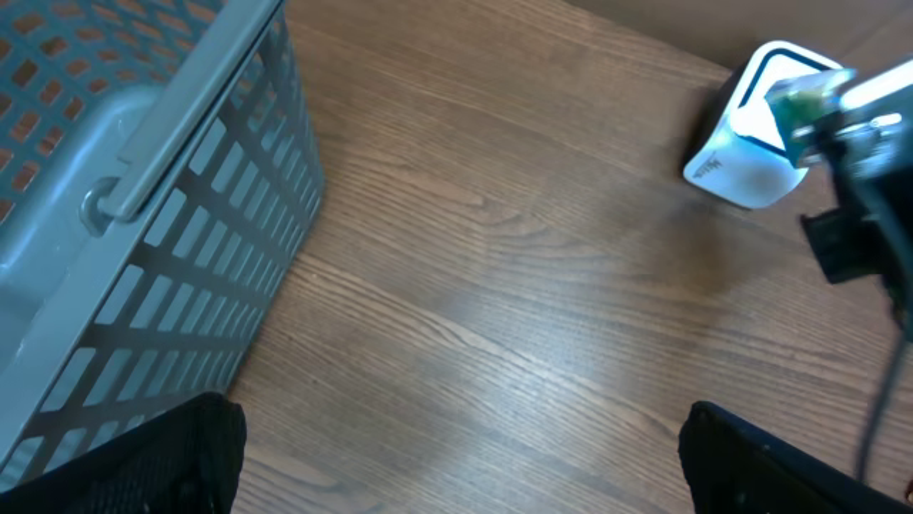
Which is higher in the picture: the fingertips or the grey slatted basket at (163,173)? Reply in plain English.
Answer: The grey slatted basket at (163,173) is higher in the picture.
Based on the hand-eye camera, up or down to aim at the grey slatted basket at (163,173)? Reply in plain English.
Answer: Shift up, then it points at the grey slatted basket.
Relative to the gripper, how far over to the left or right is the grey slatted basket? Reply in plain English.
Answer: Probably 10.2 cm left.
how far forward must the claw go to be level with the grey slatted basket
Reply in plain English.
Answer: 8.6 cm.
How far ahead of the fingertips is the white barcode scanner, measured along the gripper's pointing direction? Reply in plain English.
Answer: 34.3 cm ahead.
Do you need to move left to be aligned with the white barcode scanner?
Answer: no
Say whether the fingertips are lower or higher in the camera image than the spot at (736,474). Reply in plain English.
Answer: In the camera image, the fingertips appear higher than the spot at (736,474).
